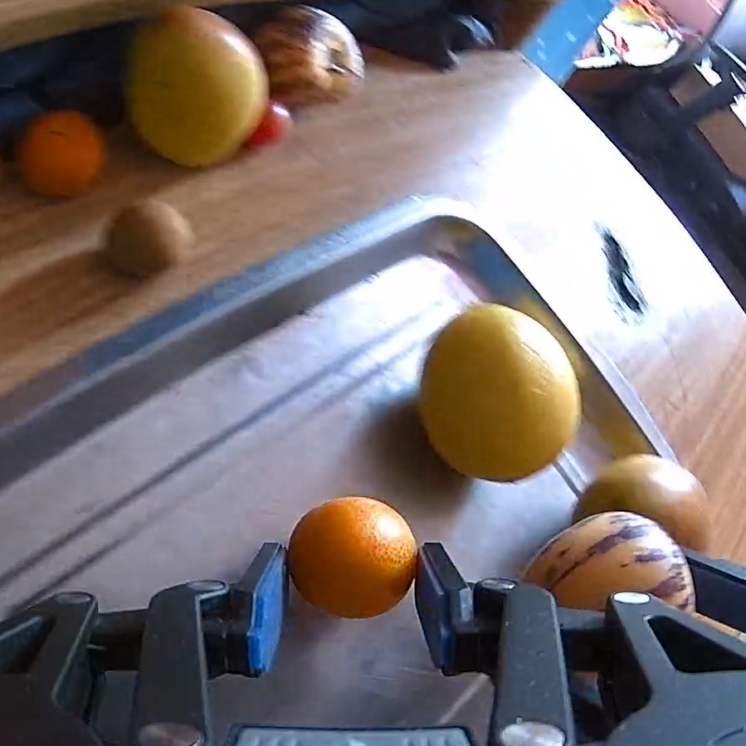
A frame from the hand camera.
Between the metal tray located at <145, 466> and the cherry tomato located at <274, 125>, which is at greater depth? Probably the cherry tomato.
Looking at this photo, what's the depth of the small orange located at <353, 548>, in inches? Close to 5.6 in.
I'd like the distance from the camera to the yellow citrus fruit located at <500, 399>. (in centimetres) About 19.0 cm.
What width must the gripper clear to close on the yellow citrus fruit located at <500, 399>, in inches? 2.3 in, roughly.
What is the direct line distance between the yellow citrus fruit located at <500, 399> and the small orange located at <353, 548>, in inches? It comes to 3.0 in.
